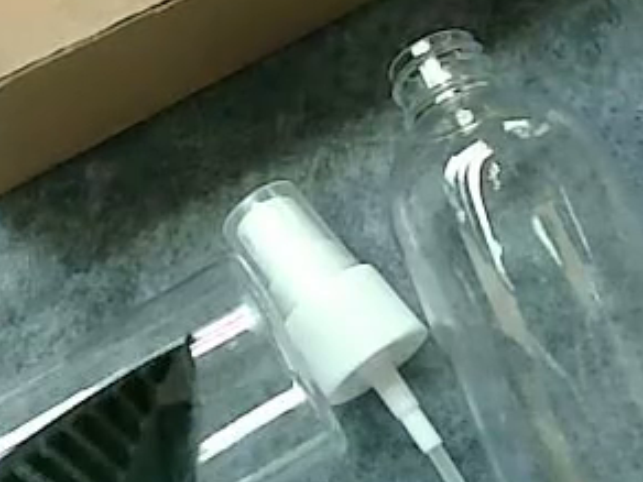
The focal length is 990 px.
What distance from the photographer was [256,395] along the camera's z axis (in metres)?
0.198

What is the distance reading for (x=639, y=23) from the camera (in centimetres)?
21.5

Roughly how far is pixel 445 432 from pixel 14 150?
0.335 ft

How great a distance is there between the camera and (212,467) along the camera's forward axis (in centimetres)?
19.5

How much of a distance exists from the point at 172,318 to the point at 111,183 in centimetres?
3.4

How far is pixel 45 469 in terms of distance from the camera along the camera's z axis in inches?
4.12

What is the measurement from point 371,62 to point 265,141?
2.9cm

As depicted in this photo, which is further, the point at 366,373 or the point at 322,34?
the point at 322,34

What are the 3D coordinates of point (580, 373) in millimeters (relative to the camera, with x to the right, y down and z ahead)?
(48, 25, 194)

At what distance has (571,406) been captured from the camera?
193 mm

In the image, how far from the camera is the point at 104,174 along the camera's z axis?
0.215 meters

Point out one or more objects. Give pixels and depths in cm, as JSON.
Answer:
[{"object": "box", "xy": [181, 53], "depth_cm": 19.8}]

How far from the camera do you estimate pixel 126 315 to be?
8.08 inches

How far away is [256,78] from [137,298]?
0.055 meters

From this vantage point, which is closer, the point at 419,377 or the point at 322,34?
the point at 419,377

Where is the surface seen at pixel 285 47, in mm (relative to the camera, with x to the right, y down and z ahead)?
(-8, -43, 218)

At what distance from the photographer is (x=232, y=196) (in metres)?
0.211
